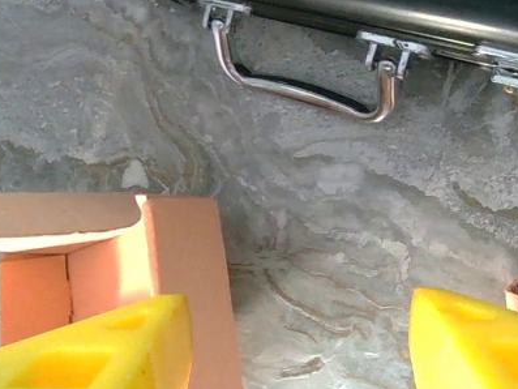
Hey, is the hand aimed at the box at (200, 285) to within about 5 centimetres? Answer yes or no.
no
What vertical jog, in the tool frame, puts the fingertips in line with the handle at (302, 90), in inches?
Go 0.9 inches down.
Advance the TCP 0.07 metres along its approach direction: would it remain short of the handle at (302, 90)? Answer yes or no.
yes
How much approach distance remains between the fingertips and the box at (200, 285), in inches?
It's 4.2 inches.
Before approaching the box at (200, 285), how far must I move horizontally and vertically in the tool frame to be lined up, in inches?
Move 1.7 inches left and 3.6 inches down.
